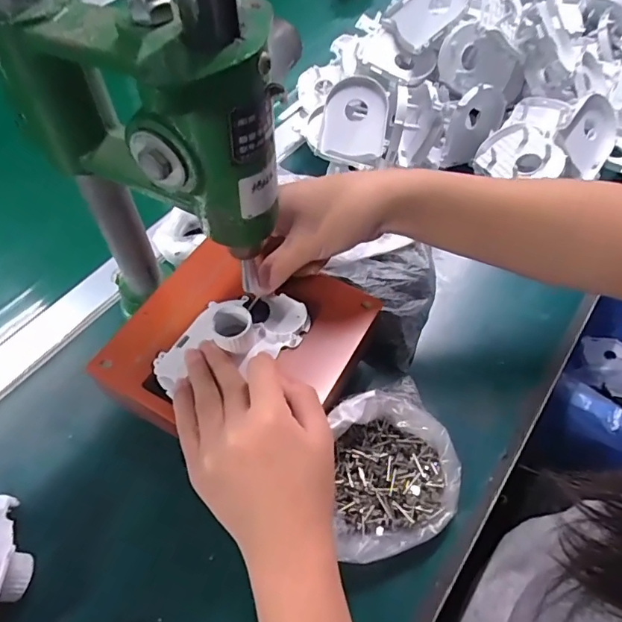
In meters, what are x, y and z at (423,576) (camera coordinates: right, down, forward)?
(0.076, 0.178, 0.328)

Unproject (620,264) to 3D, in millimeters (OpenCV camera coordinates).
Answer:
(206, -31, 326)

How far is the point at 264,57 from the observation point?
188mm

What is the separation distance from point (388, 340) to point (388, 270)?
0.204 feet

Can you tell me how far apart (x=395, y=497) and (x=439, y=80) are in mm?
420

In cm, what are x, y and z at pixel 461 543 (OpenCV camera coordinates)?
(10.4, 16.0, 33.7)

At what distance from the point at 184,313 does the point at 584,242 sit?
0.280m

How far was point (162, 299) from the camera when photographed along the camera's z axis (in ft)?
1.189

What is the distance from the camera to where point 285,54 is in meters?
0.270

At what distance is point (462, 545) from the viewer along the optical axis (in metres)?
0.337

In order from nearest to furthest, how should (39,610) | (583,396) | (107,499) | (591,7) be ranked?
(39,610), (107,499), (583,396), (591,7)

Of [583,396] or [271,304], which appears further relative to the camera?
[583,396]

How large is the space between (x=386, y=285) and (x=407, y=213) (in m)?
0.102

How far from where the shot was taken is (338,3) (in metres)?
0.755

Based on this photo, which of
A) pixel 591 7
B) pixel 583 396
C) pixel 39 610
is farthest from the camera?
pixel 591 7

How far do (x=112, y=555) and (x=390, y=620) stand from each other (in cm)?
18.7

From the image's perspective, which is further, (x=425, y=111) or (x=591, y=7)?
(x=591, y=7)

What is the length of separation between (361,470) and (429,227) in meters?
0.173

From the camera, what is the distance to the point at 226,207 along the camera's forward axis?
0.237 meters

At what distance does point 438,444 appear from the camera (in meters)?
0.339

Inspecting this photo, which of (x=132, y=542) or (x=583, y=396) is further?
(x=583, y=396)

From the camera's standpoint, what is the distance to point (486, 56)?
0.501 m

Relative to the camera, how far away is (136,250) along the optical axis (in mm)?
351
